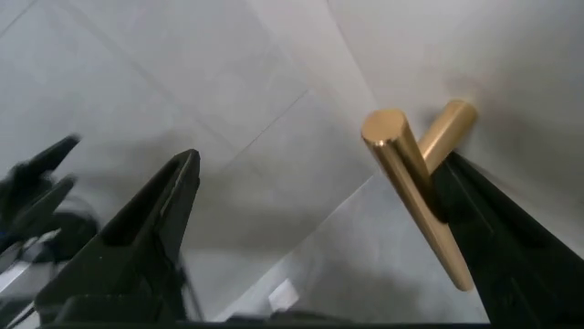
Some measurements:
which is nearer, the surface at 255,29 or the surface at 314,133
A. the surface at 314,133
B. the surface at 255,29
B.
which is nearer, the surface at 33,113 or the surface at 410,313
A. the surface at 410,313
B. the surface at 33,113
B.
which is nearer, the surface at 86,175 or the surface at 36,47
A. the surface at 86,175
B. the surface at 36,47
B.
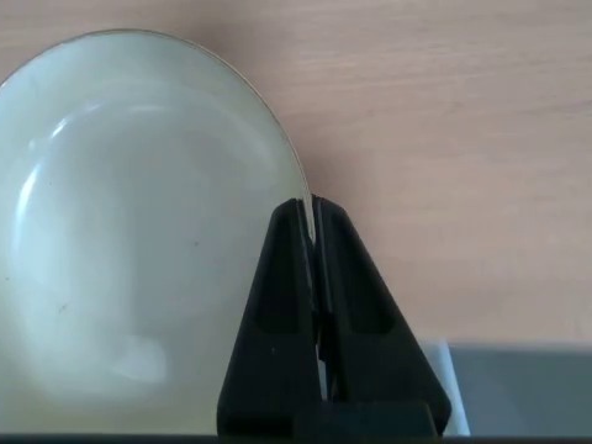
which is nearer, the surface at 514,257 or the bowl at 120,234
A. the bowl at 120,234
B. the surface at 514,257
A.
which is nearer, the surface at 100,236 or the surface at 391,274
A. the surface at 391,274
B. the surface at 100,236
B.
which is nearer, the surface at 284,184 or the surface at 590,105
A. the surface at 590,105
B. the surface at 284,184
B.
